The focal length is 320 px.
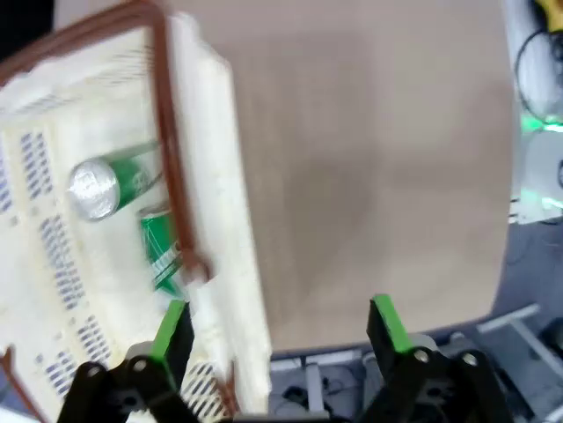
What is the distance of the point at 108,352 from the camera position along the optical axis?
40.0cm

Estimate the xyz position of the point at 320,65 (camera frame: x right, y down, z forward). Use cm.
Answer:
(4.4, -16.4, 31.8)

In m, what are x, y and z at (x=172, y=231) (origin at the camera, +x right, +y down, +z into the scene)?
(-0.055, 0.007, 0.157)

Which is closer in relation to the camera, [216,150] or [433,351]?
[433,351]

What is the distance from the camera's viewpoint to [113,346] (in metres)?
0.42

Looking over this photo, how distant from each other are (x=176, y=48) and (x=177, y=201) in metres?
0.08

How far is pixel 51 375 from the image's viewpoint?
269mm

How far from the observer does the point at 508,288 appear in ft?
4.80

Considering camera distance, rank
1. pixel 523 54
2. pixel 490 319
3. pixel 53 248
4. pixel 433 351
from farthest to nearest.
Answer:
1. pixel 490 319
2. pixel 523 54
3. pixel 53 248
4. pixel 433 351

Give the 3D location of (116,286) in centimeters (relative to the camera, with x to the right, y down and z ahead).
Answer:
(-22.8, 9.7, 39.8)

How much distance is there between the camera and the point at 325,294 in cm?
40.0

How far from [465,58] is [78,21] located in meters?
0.39

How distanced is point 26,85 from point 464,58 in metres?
0.44

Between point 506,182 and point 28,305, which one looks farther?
point 506,182

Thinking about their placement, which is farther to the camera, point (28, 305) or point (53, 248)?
point (53, 248)

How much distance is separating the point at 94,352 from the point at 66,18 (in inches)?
17.94

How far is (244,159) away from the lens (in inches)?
13.76

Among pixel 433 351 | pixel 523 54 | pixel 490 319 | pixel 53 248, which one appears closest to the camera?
pixel 433 351

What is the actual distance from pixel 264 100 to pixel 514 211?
515 millimetres

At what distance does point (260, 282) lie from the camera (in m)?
0.39

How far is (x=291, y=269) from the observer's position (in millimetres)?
389

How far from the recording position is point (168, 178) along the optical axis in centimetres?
14.9

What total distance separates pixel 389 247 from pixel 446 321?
17.0 cm
